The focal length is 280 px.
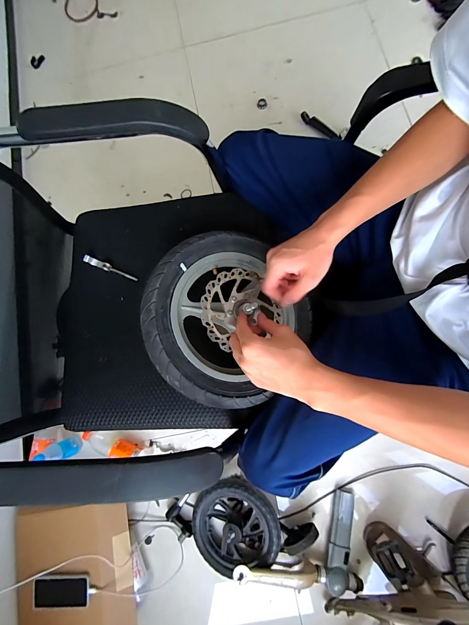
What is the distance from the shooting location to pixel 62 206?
45.05 inches

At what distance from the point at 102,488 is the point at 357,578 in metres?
0.91

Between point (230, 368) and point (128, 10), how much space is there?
5.696ft

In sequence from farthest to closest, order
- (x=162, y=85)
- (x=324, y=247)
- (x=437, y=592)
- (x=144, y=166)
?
(x=162, y=85) → (x=144, y=166) → (x=437, y=592) → (x=324, y=247)

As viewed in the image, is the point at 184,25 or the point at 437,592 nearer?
the point at 437,592

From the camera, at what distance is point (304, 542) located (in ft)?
2.52

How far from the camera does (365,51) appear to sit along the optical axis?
44.50 inches

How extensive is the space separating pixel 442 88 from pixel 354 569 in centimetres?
111.5

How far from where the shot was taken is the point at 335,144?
0.50m

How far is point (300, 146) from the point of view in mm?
512

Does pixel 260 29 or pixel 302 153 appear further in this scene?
pixel 260 29

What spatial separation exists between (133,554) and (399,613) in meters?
0.71

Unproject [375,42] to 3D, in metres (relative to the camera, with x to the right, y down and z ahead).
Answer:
(0.574, -1.103, 1.146)

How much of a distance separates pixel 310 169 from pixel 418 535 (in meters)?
1.04

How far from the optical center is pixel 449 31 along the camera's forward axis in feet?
0.92

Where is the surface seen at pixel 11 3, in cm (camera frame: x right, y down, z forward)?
(-92.0, -127.7, 116.1)

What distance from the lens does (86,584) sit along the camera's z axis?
0.80 m

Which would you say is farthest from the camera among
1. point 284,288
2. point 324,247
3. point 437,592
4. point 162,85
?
point 162,85

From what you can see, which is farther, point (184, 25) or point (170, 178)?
point (184, 25)

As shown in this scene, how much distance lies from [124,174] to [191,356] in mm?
949

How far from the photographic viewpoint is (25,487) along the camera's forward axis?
31.3cm

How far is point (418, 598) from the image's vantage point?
27.18 inches

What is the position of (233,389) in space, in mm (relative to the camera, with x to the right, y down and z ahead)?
(-1, 119, 435)
